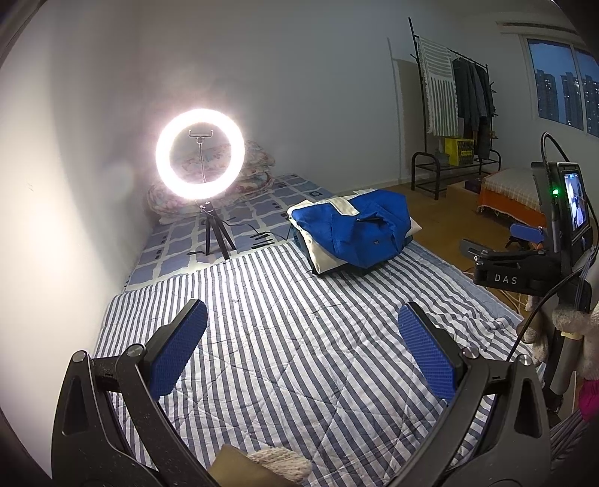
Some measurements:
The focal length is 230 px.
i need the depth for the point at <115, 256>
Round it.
About 29 inches.
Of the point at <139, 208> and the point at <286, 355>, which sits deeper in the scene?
The point at <139, 208>.
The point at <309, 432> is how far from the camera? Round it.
About 10 inches.
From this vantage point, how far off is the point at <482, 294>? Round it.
About 15 inches.
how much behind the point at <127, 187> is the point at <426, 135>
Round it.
About 29 inches.
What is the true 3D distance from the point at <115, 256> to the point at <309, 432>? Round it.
About 37 inches.
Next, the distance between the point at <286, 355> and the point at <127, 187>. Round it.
About 46 inches.
